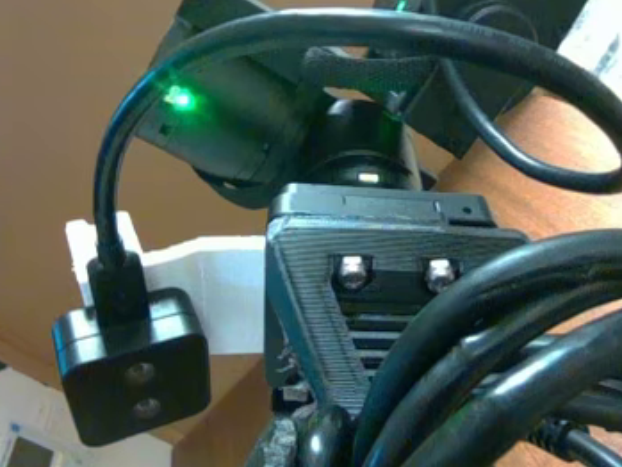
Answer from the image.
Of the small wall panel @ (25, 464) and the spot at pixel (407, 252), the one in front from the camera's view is the spot at pixel (407, 252).
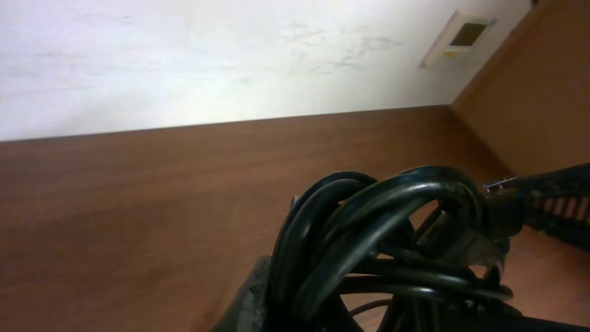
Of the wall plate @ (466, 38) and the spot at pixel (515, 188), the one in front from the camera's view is the spot at pixel (515, 188).
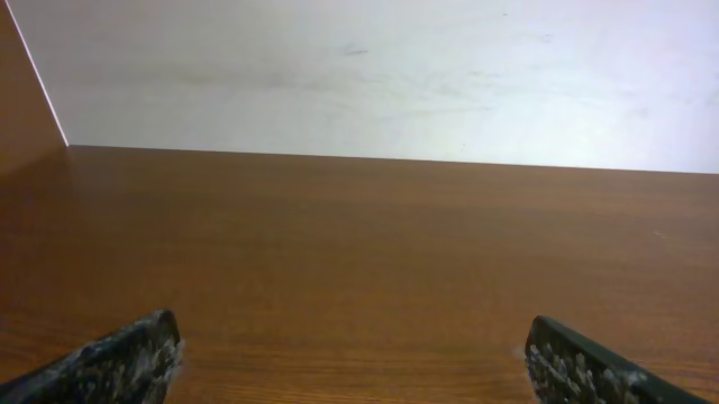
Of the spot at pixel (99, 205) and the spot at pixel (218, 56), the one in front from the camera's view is the spot at pixel (99, 205).
